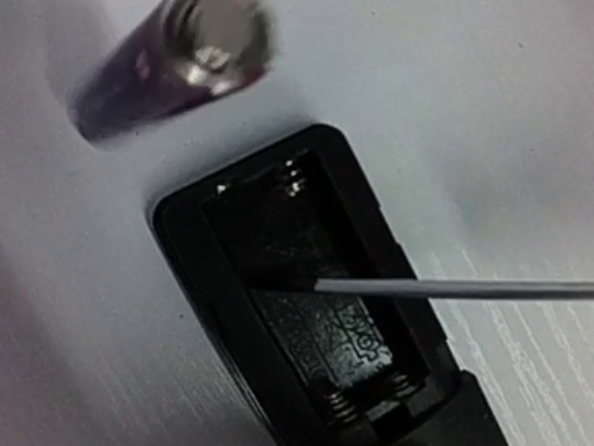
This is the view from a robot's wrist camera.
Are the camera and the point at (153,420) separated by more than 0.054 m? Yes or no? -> Yes
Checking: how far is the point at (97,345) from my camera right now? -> The point at (97,345) sits about 0.094 m away.
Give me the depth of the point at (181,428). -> About 0.096 m from the camera.
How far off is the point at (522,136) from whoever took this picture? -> 0.114 m or so.
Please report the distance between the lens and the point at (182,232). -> About 0.093 m from the camera.
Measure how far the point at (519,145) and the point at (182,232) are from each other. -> Close to 0.073 m.
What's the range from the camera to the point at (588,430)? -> That's 0.116 m.
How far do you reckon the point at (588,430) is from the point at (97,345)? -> Just about 0.111 m.
